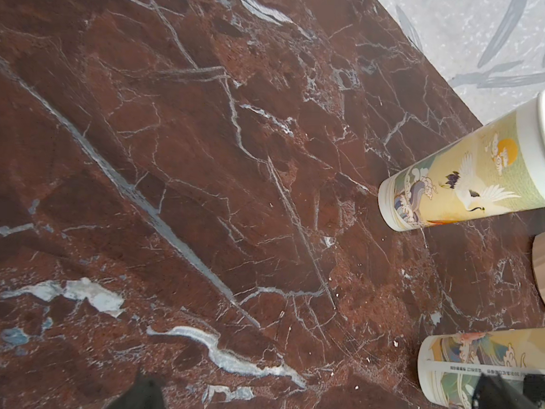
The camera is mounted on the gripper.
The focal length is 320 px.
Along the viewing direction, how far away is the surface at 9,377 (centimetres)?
17.8
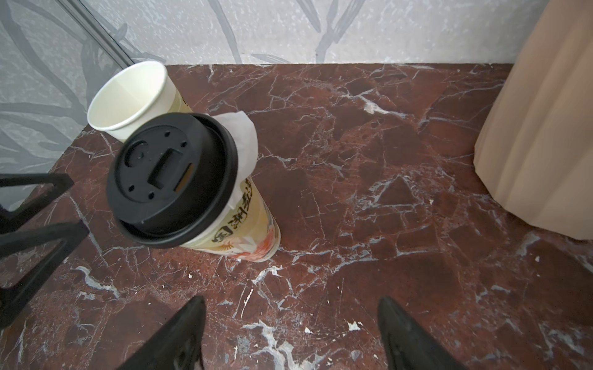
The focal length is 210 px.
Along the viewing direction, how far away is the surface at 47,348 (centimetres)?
29.5
